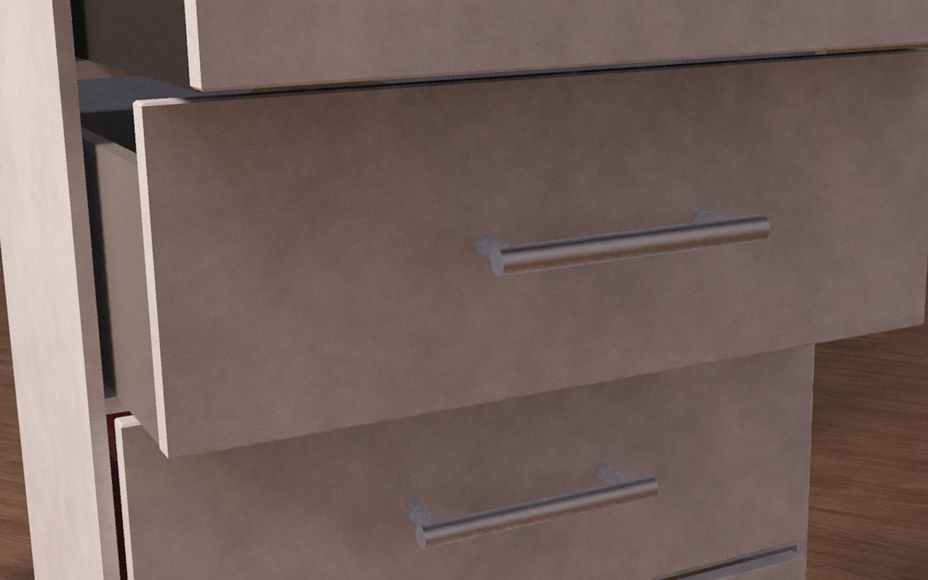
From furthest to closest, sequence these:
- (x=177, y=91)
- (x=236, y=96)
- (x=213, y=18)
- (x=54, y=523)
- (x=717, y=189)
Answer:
(x=177, y=91) > (x=54, y=523) > (x=717, y=189) > (x=236, y=96) > (x=213, y=18)

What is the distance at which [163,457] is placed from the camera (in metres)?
0.605

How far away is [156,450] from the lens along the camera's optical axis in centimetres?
60.3

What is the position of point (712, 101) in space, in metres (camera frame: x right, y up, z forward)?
(0.106, 0.080, 0.600)

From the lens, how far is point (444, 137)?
0.547 meters

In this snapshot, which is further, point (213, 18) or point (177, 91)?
point (177, 91)

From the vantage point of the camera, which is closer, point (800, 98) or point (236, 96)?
point (236, 96)

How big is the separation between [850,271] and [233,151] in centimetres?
30.2

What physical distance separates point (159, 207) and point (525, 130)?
5.91 inches

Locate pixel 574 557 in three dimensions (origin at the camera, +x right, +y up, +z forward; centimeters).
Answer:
(5.6, -13.6, 71.5)

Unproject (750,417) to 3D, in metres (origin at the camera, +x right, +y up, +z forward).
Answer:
(0.152, -0.068, 0.748)

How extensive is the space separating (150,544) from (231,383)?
122mm

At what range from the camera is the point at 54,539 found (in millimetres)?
734

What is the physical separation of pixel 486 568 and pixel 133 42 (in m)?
0.322

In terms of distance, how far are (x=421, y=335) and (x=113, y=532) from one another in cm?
17.1

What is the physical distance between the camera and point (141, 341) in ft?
1.798

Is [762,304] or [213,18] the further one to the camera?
[762,304]

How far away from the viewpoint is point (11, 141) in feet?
2.275

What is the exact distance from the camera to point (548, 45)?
0.472 m

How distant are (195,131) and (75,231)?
0.106 m

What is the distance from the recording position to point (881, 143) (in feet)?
2.122

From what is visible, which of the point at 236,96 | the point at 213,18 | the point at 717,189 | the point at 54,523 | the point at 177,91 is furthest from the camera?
the point at 177,91

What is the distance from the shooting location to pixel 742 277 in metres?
0.626
